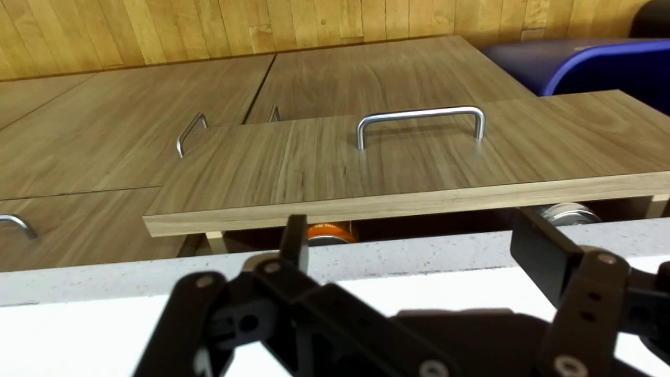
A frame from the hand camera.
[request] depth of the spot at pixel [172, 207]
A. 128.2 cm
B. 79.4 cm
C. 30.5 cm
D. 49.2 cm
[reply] C
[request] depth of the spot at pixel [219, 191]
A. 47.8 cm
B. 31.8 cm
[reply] B
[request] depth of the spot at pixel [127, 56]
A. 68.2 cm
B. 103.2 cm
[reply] B
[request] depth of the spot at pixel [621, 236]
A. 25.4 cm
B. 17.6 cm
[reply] A
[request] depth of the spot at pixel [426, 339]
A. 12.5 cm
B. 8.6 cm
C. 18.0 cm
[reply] B
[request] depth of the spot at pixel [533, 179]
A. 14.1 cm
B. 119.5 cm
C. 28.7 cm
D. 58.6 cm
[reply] C
